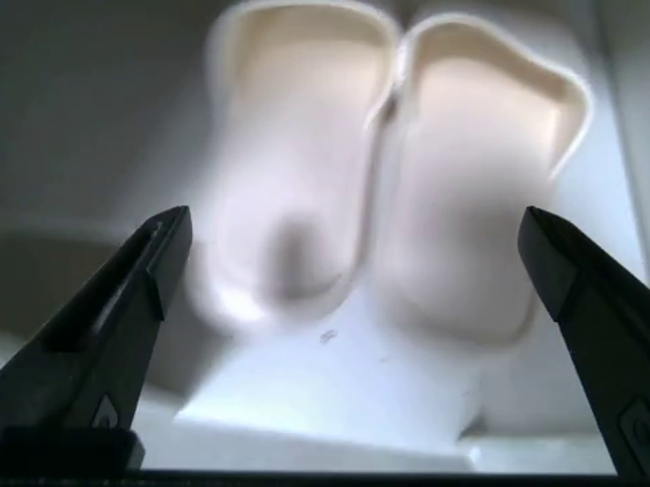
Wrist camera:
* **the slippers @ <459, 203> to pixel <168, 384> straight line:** 31.1 centimetres
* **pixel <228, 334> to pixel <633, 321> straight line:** 36.0 centimetres
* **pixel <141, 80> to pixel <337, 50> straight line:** 11.1 centimetres
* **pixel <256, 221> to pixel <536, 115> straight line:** 13.6 centimetres
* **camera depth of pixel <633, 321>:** 8.1 centimetres
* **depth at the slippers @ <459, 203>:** 18.4 centimetres
